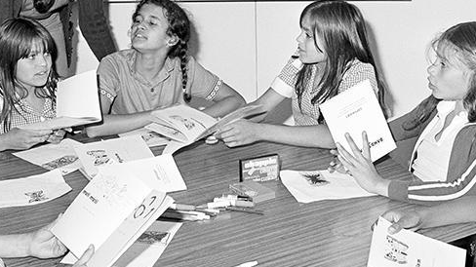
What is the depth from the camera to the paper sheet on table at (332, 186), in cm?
255.3
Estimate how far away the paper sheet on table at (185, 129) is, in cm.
295.7
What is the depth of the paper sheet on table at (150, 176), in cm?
243.0
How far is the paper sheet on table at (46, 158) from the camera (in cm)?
286.9
